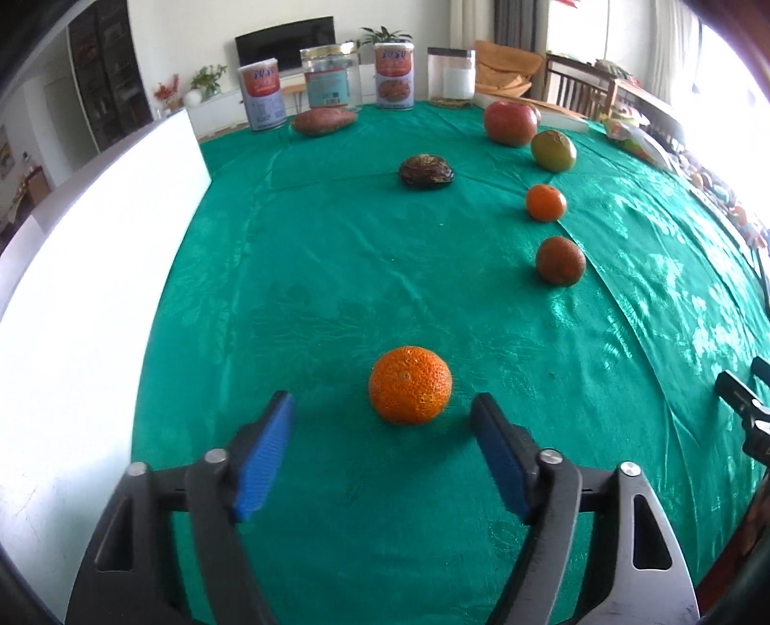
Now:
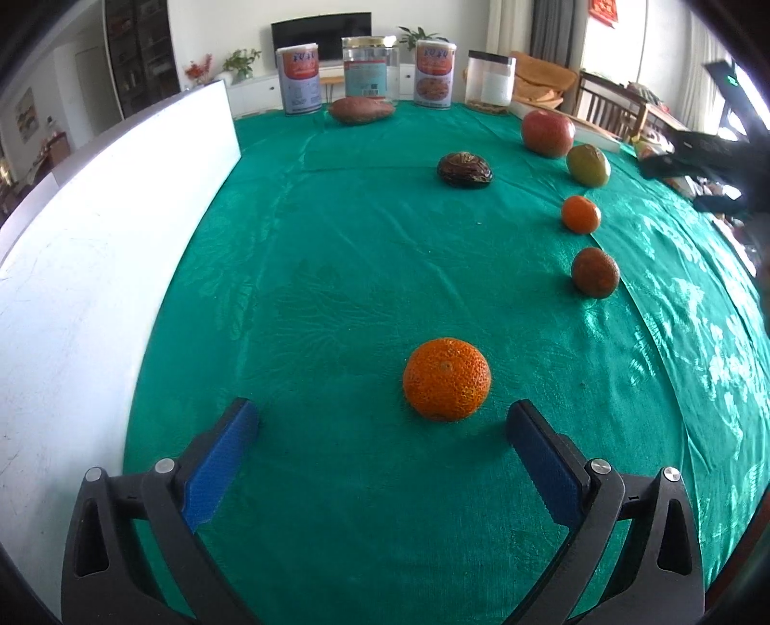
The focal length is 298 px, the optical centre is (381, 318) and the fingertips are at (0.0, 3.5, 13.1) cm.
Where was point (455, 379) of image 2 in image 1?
[414, 387]
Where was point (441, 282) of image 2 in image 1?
[404, 289]
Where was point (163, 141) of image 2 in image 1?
[134, 180]
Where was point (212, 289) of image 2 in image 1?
[193, 318]
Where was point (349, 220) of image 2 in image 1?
[315, 237]
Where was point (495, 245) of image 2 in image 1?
[458, 245]
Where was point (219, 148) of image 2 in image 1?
[188, 177]
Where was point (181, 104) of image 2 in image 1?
[150, 138]
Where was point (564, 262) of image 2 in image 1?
[530, 253]
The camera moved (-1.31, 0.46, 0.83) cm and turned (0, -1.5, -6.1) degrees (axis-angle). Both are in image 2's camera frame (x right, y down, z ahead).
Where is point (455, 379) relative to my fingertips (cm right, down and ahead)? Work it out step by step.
Same point in image 1: (414, 387)
Lens distortion: too large to triangulate
Estimated depth ≈ 9.9 cm
Right of the camera ≈ 2.6 cm
Down from the camera ≈ 2.1 cm
Offset = (right, down, depth) − fingertips = (2.6, 2.1, 9.9) − (0.0, 3.5, 13.1) = (2.6, -1.4, -3.2) cm
Would the fingertips close on that exact spot? no
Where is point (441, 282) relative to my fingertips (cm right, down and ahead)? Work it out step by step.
Same point in image 1: (404, 289)
Lens distortion: small
Without the rotation = (404, 289) rotated by (0, 1.5, 6.1) degrees = (415, 292)
Shift in x = 415 − 441 = -26 px
Pixels from centre = 415 − 381 = 34 px
Depth = (focal length × move right − pixels from centre × move ahead) ÷ shift = (298 × (-1.31) − 34 × 0.83) ÷ (-26) = (-390.38 − 28.22) ÷ (-26) = -418.6 ÷ (-26) = 16.1 cm
Right of the camera = (x − centre x) × depth ÷ focal length = (441 − 381) × 16.1 ÷ 298 = 3.2 cm
Down from the camera = (y − centre y) × depth ÷ focal length = (282 − 318) × 16.1 ÷ 298 = -1.9 cm
Offset = (right, down, depth) − fingertips = (3.2, -1.9, 16.1) − (0.0, 3.5, 13.1) = (3.2, -5.4, 3.0) cm
Would the fingertips close on that exact spot? no
